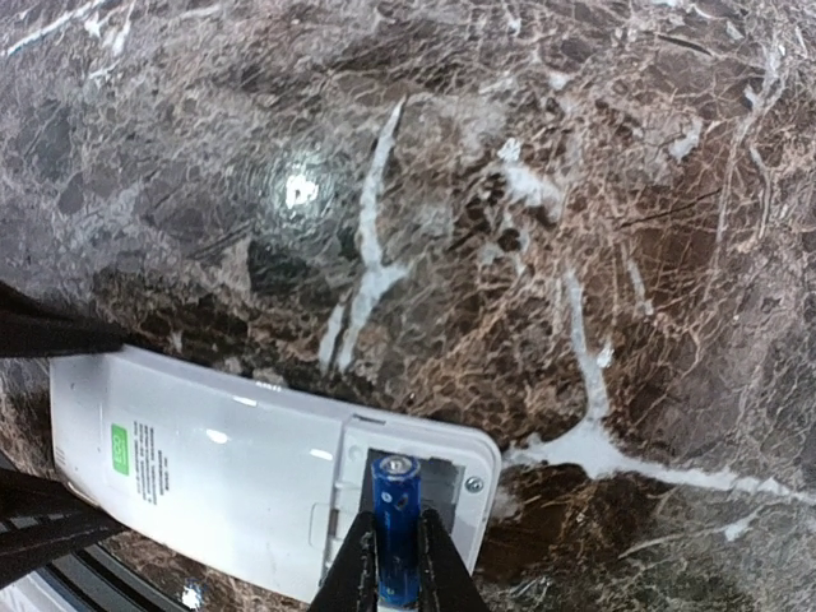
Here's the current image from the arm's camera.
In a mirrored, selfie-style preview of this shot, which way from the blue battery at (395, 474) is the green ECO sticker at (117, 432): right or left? right
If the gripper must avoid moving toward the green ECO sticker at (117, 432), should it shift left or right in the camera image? right
